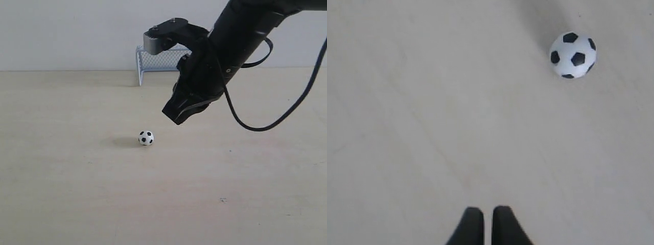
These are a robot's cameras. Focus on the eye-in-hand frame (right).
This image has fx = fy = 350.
Prompt: How much lateral travel brings the tool tip in line with the ball at (572, 54)?
Response: 0.063m right

